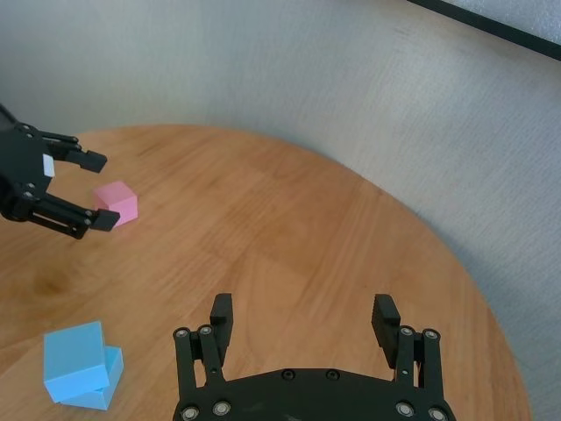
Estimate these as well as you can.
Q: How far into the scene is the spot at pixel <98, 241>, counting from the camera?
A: 33.4 cm
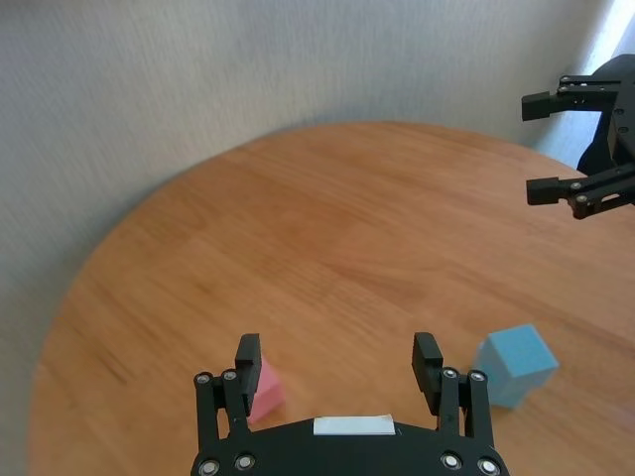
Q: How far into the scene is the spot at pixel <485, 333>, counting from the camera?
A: 31.7 cm
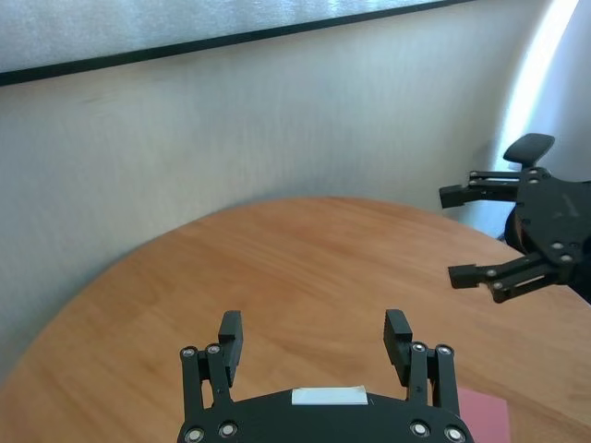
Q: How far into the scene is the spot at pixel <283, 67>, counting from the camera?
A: 55.2 cm
